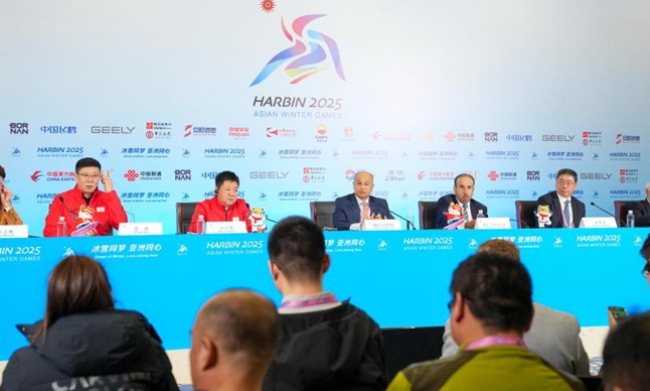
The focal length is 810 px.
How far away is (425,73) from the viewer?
7721 millimetres

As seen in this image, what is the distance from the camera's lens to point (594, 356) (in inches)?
190

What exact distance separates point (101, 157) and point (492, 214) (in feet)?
12.1

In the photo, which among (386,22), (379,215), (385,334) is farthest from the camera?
(386,22)

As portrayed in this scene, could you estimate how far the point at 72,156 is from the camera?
6748 mm

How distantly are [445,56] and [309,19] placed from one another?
1.38 m

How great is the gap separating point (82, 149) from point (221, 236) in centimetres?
267

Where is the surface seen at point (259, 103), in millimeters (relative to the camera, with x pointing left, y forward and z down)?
(590, 7264, -825)

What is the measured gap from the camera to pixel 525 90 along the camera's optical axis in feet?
26.3

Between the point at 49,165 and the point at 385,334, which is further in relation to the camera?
the point at 49,165

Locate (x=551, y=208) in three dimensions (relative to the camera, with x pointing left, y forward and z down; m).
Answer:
(-1.81, 6.49, 0.10)

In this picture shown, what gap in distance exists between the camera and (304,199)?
24.3 ft

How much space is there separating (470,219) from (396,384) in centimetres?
467

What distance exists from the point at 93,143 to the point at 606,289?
421 centimetres

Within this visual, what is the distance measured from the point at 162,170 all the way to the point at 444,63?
9.38 feet

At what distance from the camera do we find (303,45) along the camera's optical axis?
7.37 metres

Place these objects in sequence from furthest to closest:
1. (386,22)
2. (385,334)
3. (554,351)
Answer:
(386,22), (385,334), (554,351)

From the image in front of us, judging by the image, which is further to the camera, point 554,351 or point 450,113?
point 450,113

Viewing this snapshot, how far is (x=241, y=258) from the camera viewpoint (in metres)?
4.63

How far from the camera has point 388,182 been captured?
7603mm

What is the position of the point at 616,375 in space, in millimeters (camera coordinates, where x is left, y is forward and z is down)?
(-429, 1198, 264)

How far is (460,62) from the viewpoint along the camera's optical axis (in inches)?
308

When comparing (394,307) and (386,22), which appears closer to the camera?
(394,307)
